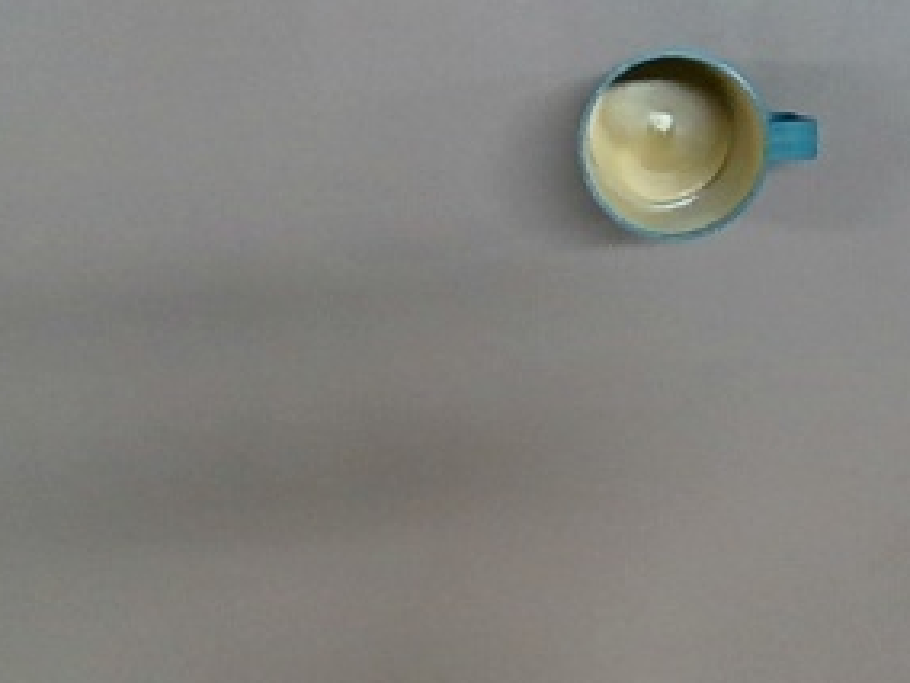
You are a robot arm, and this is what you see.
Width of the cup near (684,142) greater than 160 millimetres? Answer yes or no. no
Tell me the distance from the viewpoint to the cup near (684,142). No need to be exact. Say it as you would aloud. six hundred twenty-six millimetres
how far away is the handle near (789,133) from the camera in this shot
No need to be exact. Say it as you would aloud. six hundred seven millimetres
